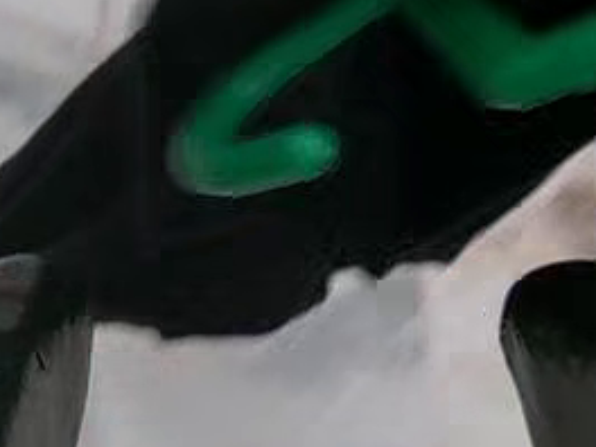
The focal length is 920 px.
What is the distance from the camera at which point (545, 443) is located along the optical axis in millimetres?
96

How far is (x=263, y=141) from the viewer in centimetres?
12.5

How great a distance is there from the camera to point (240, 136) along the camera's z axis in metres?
0.128

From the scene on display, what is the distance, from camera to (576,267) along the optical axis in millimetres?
100

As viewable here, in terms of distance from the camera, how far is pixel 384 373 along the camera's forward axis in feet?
2.612

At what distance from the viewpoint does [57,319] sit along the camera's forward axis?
79 mm
